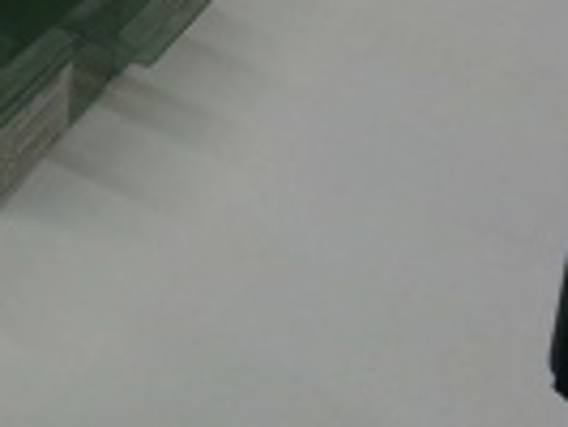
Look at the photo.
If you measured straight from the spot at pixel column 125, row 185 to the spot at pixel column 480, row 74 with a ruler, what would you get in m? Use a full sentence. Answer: The distance from the spot at pixel column 125, row 185 to the spot at pixel column 480, row 74 is 0.123 m.
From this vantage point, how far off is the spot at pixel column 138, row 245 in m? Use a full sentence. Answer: Relative to the camera, the spot at pixel column 138, row 245 sits at a depth of 0.231 m.
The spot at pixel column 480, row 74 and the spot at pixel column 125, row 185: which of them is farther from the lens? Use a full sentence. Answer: Of the spot at pixel column 480, row 74 and the spot at pixel column 125, row 185, the more distant from the viewpoint is the spot at pixel column 480, row 74.
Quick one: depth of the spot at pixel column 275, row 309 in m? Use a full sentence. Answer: The camera is separated from the spot at pixel column 275, row 309 by 0.228 m.
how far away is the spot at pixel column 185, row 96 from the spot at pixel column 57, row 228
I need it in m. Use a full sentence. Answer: The segment joining the spot at pixel column 57, row 228 and the spot at pixel column 185, row 96 has a length of 0.064 m.
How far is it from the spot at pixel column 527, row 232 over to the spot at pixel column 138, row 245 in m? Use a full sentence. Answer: Measured in 3D, the distance from the spot at pixel column 527, row 232 to the spot at pixel column 138, row 245 is 0.103 m.
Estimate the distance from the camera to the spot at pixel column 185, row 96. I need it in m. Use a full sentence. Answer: The camera is separated from the spot at pixel column 185, row 96 by 0.272 m.
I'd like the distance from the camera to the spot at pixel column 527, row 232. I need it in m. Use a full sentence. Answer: The z-distance from the camera to the spot at pixel column 527, row 232 is 0.264 m.
